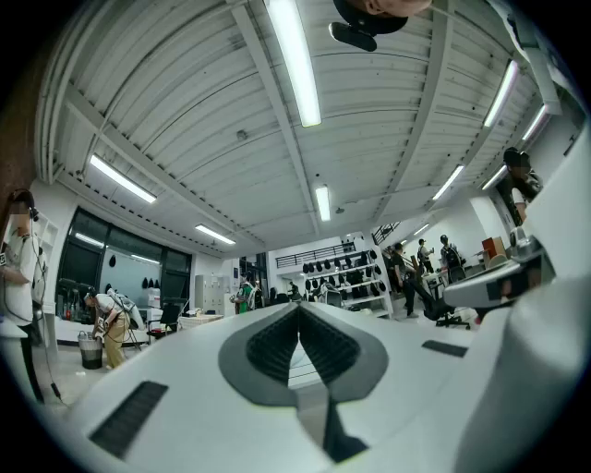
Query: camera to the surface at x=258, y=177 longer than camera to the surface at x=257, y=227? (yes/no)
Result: No
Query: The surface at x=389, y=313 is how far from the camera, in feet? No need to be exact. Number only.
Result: 10
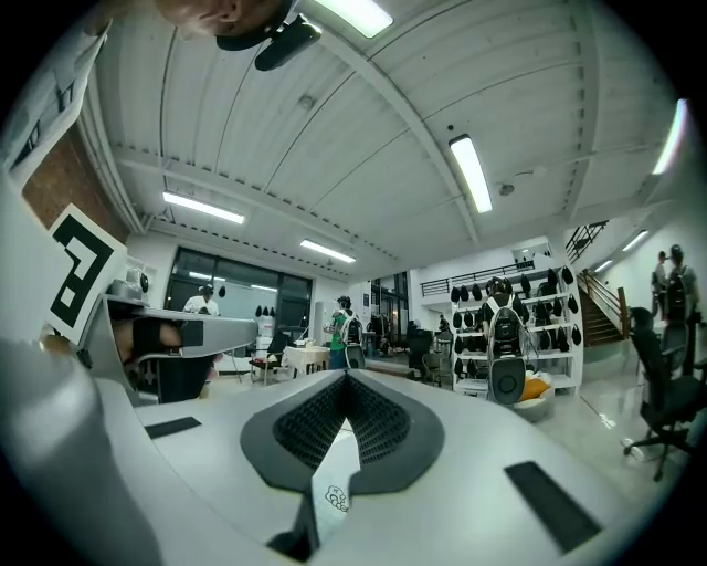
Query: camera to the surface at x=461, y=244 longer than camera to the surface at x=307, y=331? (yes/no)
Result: No
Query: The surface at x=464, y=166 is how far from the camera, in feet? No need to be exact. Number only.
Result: 4
